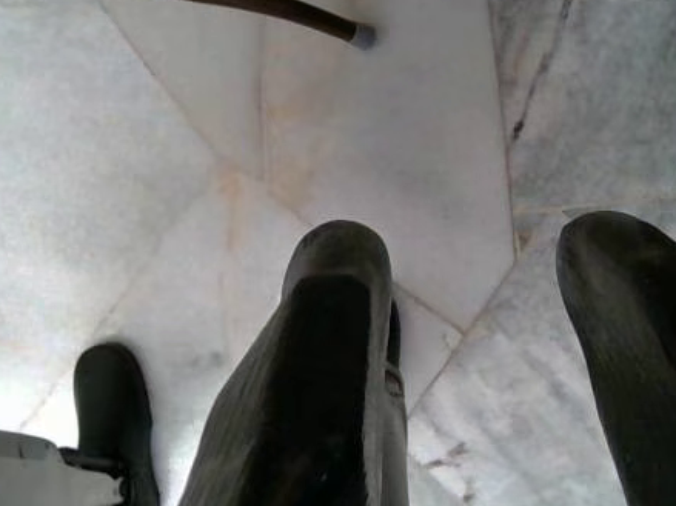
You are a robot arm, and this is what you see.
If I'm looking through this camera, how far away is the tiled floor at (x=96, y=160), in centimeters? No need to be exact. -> Roughly 67 centimeters.
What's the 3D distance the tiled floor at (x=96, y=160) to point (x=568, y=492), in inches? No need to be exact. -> Roughly 23 inches.
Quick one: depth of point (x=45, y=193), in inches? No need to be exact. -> Roughly 26 inches.
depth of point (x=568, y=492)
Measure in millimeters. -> Roughly 627 millimeters.
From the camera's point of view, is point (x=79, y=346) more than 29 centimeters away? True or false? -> True.
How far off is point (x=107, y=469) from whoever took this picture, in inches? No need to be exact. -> Roughly 23 inches.
